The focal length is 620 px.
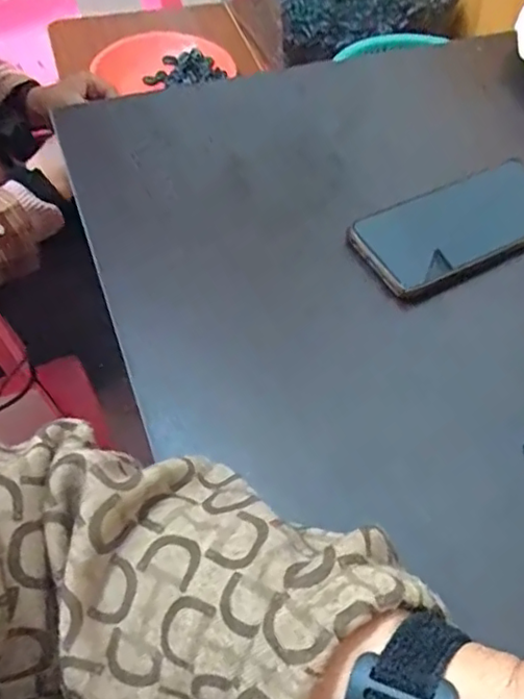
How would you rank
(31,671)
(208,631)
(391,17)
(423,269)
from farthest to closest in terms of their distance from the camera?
(391,17) → (423,269) → (31,671) → (208,631)

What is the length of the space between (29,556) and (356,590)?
0.418ft

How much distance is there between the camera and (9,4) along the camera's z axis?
56.72 inches

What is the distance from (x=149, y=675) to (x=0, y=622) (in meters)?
0.058

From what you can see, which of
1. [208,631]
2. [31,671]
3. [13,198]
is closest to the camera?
[208,631]

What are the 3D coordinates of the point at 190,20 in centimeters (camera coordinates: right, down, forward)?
(-10.9, -51.7, 102.7)

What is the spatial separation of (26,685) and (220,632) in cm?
8.8

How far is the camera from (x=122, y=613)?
0.791ft

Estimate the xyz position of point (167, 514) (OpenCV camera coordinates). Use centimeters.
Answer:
(-3.8, 6.8, 25.8)

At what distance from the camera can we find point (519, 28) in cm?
55.4

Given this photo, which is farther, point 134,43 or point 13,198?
point 134,43

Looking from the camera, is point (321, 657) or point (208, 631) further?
point (208, 631)

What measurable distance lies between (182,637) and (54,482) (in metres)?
0.082

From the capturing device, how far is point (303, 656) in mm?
193

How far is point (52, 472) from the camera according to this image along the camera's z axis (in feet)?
0.848

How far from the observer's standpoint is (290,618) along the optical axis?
0.666 ft

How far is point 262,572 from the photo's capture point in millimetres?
228

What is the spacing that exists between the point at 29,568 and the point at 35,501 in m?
0.026

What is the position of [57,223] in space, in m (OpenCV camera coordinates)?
(-0.221, -0.136, 0.718)

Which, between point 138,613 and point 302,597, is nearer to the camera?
point 302,597

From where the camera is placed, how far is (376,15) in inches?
34.32

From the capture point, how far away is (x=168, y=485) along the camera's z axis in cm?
27.3
